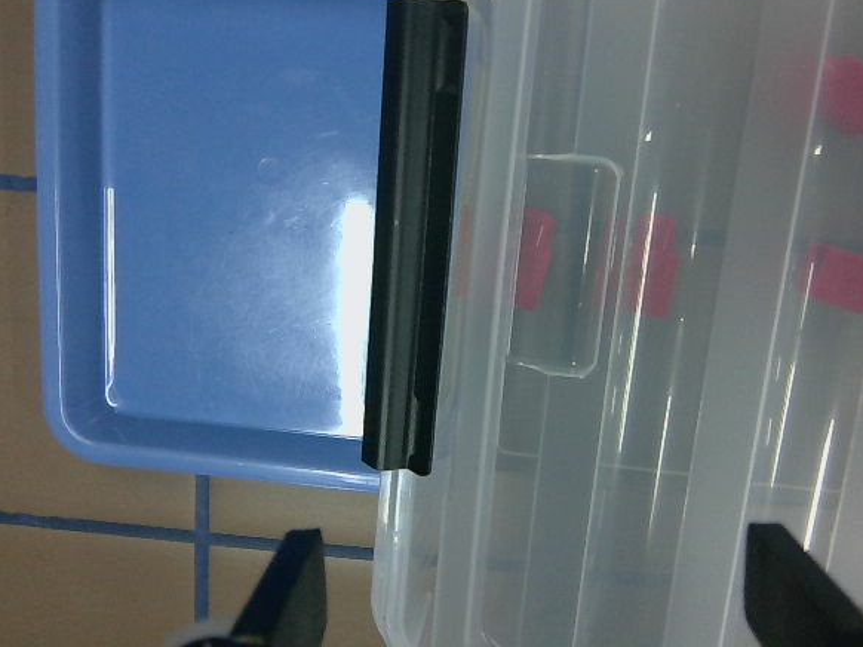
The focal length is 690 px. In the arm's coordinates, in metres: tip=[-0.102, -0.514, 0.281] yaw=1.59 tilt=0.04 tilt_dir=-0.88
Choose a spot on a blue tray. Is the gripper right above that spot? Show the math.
Blue tray: pixel (211, 64)
Going straight down, the gripper lands at: (515, 322)
Gap right in the image ≈ -0.180 m
Gap up in the image ≈ 0.162 m
Image right, in the arm's axes = (cos(yaw), sin(yaw)) = (cos(1.59), sin(1.59)) = (-0.019, 1.000)
Image up, in the arm's axes = (-sin(yaw), cos(yaw)) = (-1.000, -0.019)
Move = gap right × image right + gap up × image up = -0.180 × (-0.019, 1.000) + 0.162 × (-1.000, -0.019) = (-0.159, -0.183) m
New position = tip + move = (-0.102, -0.514) + (-0.159, -0.183) = (-0.261, -0.697) m
Distance to move = √((-0.159)² + (-0.183)²) = 0.242 m
Lined up (within 0.02 m)? 0.242 ≥ 0.02, so no
